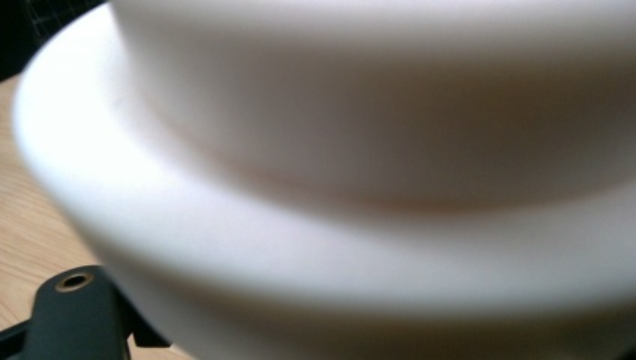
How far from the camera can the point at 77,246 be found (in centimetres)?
22.5

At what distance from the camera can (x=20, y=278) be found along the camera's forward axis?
21.0 centimetres

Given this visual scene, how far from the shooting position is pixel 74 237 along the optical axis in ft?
0.757

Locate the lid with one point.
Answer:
(338, 186)

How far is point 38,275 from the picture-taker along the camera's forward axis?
8.31 inches

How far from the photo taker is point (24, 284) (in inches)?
8.15
